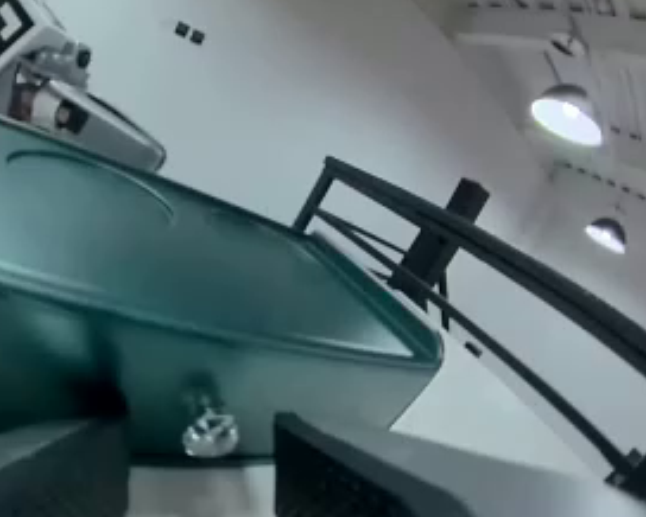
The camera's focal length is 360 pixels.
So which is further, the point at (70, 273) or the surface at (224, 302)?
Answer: The surface at (224, 302)
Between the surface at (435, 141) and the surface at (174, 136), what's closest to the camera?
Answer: The surface at (174, 136)
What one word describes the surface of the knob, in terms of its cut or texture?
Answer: Faceted
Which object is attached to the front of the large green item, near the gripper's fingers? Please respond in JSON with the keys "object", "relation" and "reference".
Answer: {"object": "clear faceted knob", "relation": "on", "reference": "front of the large green item"}
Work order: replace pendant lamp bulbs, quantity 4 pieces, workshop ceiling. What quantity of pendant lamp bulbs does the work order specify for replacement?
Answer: The work order specifies 4 pieces.
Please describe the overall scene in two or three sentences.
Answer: The photo is a tilted view, looking up past two dark gripper fingers at a large green item. A dark railing-like frame stands behind it against a pale wall. Lamps hang from a high ceiling at the upper right.
